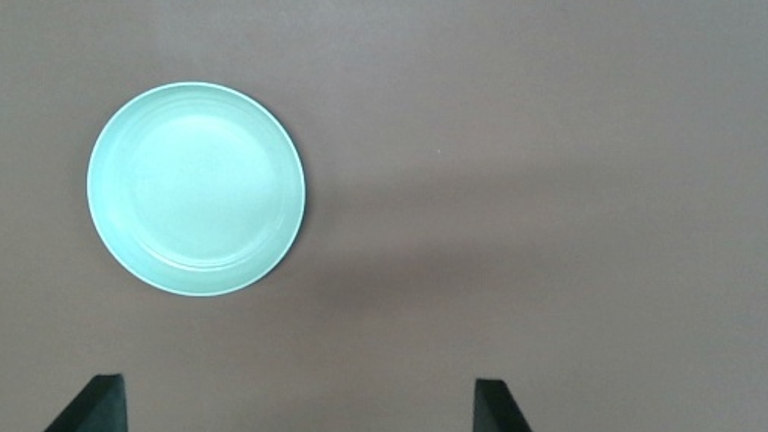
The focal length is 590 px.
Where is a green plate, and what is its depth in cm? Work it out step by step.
Location: (196, 190)
Edge pixels: (87, 189), (306, 189)
Size in the image = 306 − 87 = 219 px
Physical size ≈ 20.0 cm
Depth = focal length × physical size / size in the image = 590 × 20.0 / 219 = 53.9 cm
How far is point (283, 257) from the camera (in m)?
0.57
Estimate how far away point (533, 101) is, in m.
0.54
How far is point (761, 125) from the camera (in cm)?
54.1
